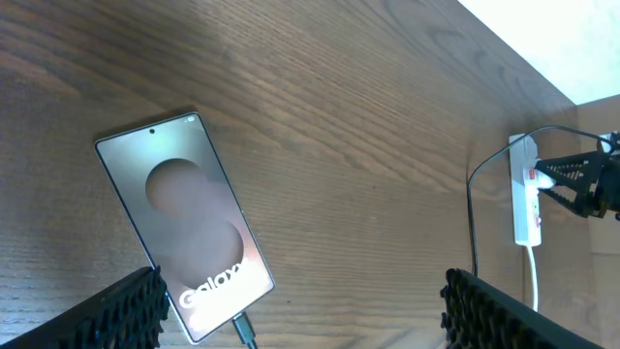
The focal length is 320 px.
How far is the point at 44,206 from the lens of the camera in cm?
19.8

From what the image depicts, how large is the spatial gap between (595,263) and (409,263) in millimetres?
759

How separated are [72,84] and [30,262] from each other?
0.388ft

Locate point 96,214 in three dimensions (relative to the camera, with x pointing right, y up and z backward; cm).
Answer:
(-14.8, -2.7, -21.3)

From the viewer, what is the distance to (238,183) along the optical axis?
27.7 cm

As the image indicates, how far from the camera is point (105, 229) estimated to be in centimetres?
21.5

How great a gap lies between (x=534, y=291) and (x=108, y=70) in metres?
0.72

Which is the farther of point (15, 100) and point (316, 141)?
point (316, 141)

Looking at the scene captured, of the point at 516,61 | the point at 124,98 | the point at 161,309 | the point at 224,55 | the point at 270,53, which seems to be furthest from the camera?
the point at 516,61

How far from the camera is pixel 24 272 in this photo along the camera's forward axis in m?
0.19

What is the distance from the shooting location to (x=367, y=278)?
35.1 cm

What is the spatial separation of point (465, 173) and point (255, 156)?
36.4 centimetres

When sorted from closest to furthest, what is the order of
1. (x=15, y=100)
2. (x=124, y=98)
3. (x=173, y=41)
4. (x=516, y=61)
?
(x=15, y=100) < (x=124, y=98) < (x=173, y=41) < (x=516, y=61)

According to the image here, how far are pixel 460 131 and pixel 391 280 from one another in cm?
28.0

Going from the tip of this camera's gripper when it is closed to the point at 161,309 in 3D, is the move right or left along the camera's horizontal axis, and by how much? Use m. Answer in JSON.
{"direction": "left", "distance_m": 0.044}

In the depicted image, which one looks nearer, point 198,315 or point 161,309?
point 161,309

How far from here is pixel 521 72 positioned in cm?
69.9

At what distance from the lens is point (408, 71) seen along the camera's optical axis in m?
0.45

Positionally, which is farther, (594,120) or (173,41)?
(594,120)

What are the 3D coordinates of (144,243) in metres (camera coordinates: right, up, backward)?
(-0.120, -0.049, -0.223)

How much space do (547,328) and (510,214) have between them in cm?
60.0

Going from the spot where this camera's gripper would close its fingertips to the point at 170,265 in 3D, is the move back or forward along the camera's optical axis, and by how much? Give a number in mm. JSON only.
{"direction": "forward", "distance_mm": 135}

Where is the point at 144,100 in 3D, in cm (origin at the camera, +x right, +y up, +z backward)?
(-12.9, 5.7, -24.0)

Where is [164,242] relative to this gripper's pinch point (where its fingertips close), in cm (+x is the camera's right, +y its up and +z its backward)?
(-10.8, -1.6, -13.5)

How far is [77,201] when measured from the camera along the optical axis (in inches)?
8.20

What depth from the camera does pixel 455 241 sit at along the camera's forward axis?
1.507 ft

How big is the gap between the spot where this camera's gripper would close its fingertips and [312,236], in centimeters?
22.1
